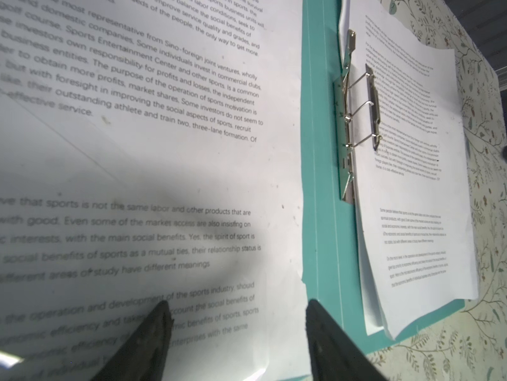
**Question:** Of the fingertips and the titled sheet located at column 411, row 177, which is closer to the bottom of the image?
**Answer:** The fingertips.

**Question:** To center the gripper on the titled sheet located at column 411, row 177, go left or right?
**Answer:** Right.

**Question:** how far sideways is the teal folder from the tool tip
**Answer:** Right: 0.067 metres.

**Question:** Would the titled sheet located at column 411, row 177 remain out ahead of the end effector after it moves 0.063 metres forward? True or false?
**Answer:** True.

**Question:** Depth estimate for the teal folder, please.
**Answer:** 0.150 metres.

